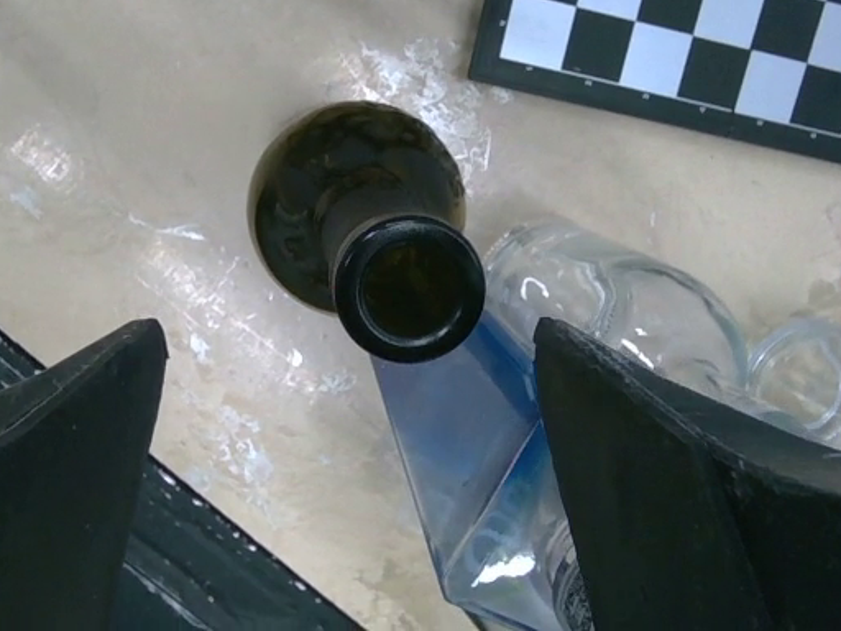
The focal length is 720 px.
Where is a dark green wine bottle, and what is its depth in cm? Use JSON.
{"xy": [352, 142], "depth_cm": 22.2}
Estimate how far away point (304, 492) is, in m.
0.458
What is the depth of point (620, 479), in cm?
10.3
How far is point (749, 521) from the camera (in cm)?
7.1
